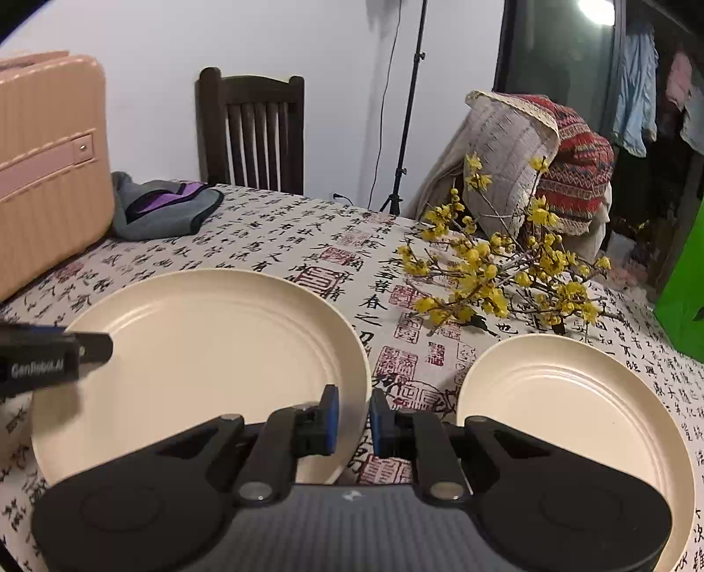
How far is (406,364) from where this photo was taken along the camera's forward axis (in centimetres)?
22.7

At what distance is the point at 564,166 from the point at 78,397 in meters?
1.035

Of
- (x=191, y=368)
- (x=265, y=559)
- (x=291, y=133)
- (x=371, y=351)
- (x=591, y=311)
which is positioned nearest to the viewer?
(x=265, y=559)

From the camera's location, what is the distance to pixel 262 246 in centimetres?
34.5

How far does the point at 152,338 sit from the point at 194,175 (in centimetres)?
60.6

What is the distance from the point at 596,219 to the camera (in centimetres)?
75.4

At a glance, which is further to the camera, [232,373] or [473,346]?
[473,346]

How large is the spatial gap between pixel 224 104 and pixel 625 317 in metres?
0.847

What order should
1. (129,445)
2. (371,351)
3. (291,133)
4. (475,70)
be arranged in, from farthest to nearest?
(475,70) > (291,133) > (371,351) > (129,445)

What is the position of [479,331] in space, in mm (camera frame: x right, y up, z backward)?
(109, -12, -268)

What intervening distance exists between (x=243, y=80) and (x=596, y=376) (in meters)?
0.863

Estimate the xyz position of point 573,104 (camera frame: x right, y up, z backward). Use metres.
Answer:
(1.213, 1.177, -1.203)

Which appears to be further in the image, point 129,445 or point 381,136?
point 381,136

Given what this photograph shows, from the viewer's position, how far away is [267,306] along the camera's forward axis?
0.220m

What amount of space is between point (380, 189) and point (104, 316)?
1.618m

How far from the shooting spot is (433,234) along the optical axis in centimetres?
41.2

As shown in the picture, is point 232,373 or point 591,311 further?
point 591,311

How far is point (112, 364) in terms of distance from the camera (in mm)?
164

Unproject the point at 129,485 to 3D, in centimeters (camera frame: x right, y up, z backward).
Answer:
(-4.5, -3.3, -4.7)

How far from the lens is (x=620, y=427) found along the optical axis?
0.183m

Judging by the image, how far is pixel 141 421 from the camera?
145mm

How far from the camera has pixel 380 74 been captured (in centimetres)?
133.2

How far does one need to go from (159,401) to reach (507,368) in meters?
0.222
